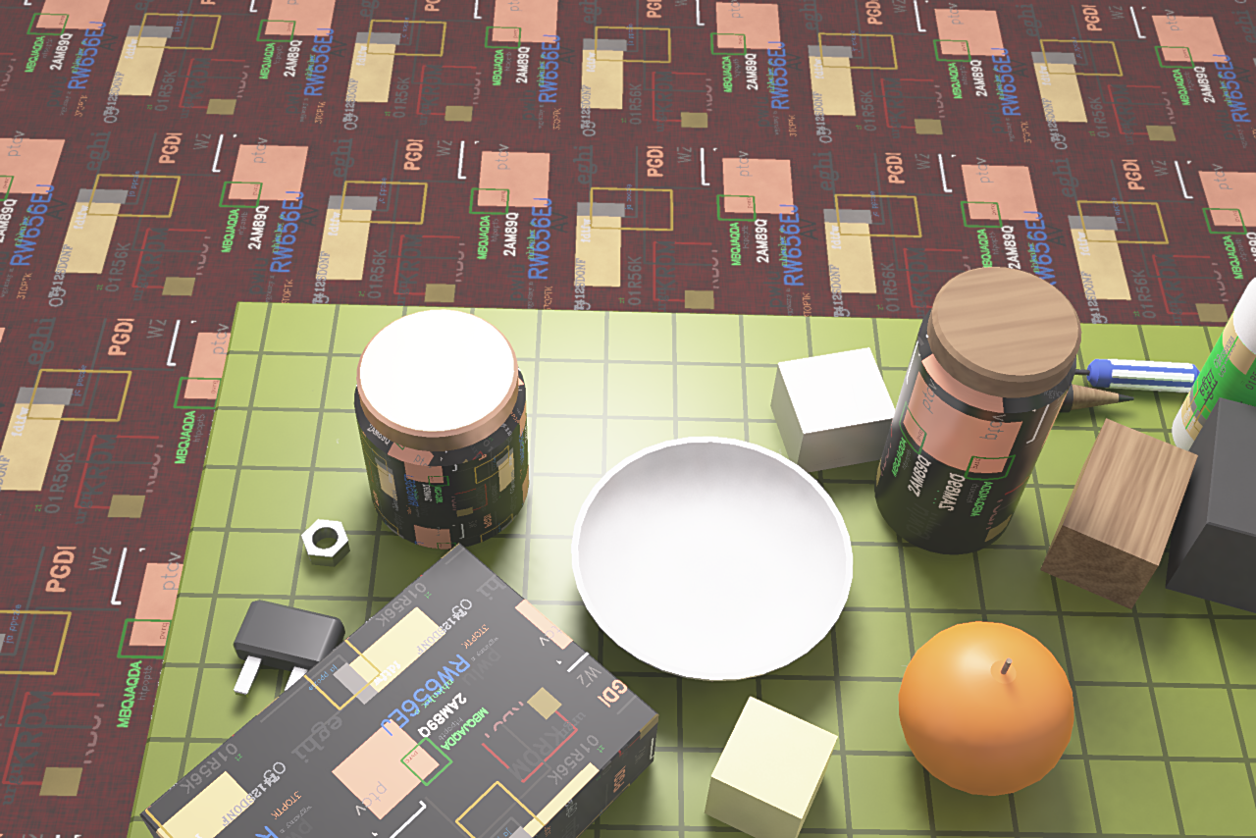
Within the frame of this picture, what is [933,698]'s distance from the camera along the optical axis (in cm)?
63.3

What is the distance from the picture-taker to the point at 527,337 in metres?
0.812

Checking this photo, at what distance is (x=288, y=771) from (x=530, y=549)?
171mm

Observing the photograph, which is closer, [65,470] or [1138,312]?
[65,470]

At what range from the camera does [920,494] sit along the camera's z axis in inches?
27.74

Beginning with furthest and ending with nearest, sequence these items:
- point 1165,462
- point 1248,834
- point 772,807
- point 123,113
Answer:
point 123,113
point 1165,462
point 1248,834
point 772,807

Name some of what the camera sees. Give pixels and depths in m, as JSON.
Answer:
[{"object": "jar", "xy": [443, 428], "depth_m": 0.657}, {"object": "cube", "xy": [768, 772], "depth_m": 0.629}]

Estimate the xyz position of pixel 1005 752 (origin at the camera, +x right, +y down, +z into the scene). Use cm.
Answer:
(15.4, 13.6, 62.1)

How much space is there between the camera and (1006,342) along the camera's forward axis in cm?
63.6

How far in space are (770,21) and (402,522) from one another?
5.028 ft

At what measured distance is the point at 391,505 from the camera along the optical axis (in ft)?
2.332

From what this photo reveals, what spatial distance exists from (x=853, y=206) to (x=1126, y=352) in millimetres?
1097

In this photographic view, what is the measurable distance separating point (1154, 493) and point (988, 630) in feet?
0.426

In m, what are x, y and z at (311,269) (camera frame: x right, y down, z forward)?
(-0.376, -0.178, 1.803)

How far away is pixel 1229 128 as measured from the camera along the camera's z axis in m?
1.997

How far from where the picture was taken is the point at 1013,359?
631 millimetres

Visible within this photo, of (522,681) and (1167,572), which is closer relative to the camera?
(522,681)

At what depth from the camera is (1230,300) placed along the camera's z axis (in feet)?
5.971
